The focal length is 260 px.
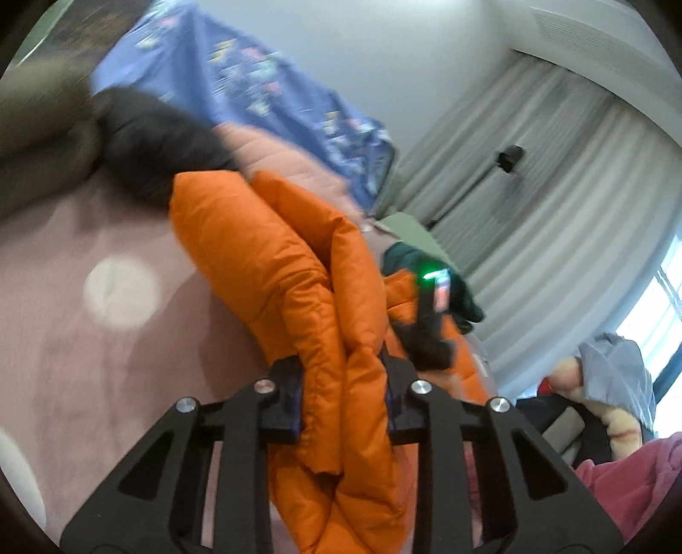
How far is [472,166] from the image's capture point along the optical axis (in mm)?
1384

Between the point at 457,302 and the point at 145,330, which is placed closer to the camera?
the point at 145,330

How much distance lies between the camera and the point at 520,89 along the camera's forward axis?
1159mm

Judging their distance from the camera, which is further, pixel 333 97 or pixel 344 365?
pixel 333 97

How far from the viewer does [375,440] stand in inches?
2.68

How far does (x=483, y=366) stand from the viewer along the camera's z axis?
627 mm

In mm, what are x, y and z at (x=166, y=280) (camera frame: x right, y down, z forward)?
(-157, 10, 194)

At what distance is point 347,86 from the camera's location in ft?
3.83

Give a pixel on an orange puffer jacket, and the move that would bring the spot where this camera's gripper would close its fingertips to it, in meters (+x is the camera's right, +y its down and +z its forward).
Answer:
(273, 264), offset (-0.028, -0.037, -0.025)

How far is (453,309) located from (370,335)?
0.63 metres

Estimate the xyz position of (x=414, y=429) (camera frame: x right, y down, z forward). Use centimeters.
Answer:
(2.2, 4.9, 6.7)

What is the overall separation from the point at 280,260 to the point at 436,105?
1.91 meters

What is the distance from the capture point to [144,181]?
20.2 centimetres

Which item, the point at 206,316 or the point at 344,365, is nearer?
the point at 344,365

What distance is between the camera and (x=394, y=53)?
3.634 feet

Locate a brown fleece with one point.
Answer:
(38, 128)

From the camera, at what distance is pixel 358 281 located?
0.11 m

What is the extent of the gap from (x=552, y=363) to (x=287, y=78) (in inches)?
67.33

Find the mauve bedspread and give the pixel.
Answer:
[85, 362]

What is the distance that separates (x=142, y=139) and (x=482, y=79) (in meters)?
2.19
